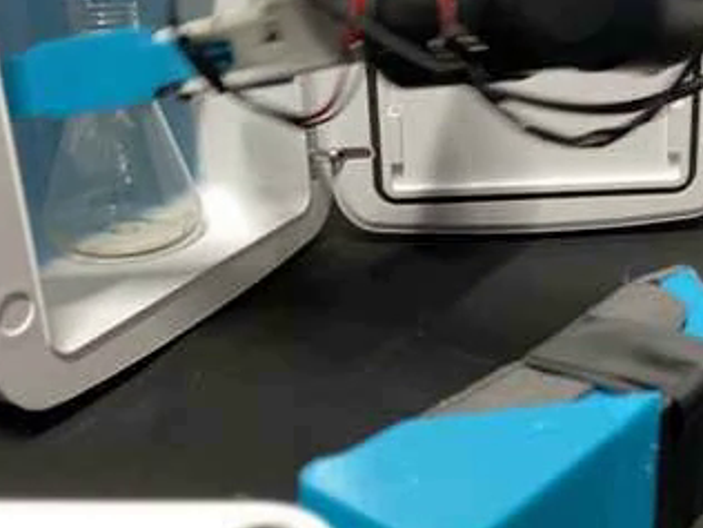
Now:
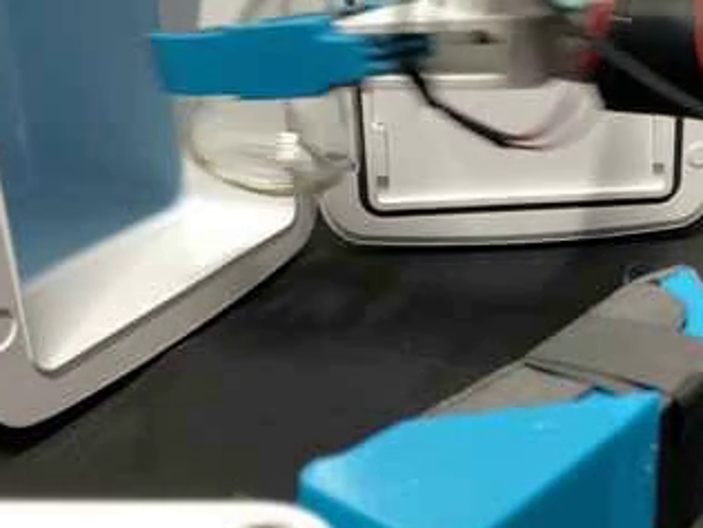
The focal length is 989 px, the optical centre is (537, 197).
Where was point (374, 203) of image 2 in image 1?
[389, 191]
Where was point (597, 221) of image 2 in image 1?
[611, 211]
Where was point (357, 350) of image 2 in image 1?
[371, 338]
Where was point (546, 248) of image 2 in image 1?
[560, 237]
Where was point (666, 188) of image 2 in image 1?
[681, 177]
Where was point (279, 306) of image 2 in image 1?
[293, 292]
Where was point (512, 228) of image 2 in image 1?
[527, 217]
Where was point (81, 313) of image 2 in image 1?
[98, 297]
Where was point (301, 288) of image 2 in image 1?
[316, 275]
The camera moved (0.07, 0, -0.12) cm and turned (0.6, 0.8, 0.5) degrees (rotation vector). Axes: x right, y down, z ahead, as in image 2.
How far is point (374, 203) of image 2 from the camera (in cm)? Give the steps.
In image 1: (389, 191)
Lens distortion: small
Without the rotation = (389, 191) rotated by (-0.6, -0.8, -0.5) degrees = (375, 203)
Shift in x = 375 - 374 = 1 px, too small to triangulate
Depth ≈ 64.1 cm
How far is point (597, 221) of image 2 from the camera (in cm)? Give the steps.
In image 1: (611, 211)
Lens distortion: small
Without the rotation = (611, 211) rotated by (-0.6, -0.8, -0.5) degrees = (597, 221)
Shift in x = 597 - 597 = 0 px, too small to triangulate
Depth ≈ 66.3 cm
